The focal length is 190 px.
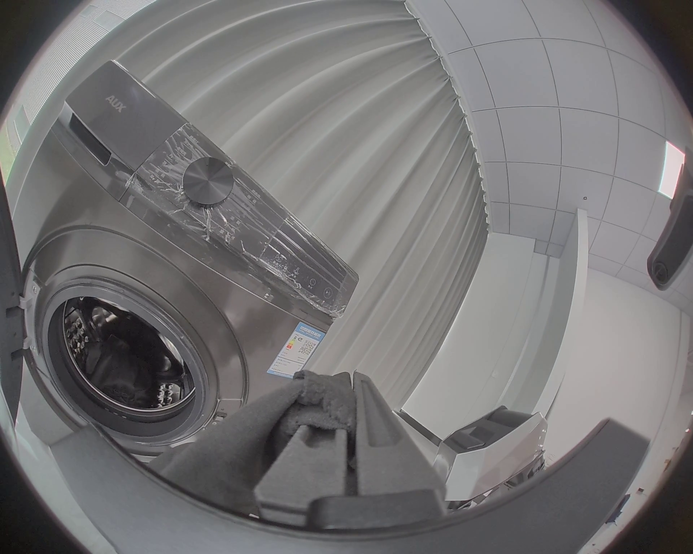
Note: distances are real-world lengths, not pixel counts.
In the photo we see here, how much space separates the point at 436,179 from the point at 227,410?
152.5 cm

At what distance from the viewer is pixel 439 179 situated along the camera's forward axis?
115.8 cm

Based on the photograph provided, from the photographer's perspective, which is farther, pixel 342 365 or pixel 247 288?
pixel 342 365

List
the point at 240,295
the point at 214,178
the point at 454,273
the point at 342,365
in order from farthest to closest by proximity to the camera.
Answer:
the point at 454,273 → the point at 342,365 → the point at 240,295 → the point at 214,178

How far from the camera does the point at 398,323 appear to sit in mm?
1281

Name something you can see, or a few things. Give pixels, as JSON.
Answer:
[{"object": "cloth", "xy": [239, 447]}]

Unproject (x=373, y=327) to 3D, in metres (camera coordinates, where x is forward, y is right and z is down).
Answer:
(1.118, 0.170, 0.312)

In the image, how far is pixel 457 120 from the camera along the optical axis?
1179mm

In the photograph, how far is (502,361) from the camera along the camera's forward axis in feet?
5.293

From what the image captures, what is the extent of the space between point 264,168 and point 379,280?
30.56 inches

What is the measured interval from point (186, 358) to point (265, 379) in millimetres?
137

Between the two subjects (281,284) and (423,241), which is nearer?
(281,284)

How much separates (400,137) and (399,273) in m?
0.786

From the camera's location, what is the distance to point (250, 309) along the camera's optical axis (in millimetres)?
247

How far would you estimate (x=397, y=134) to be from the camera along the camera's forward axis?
32.50 inches

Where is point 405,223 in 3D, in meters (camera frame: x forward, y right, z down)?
(1.029, 0.340, -0.304)

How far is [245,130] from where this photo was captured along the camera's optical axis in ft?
1.601

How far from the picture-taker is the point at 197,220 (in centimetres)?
17.5
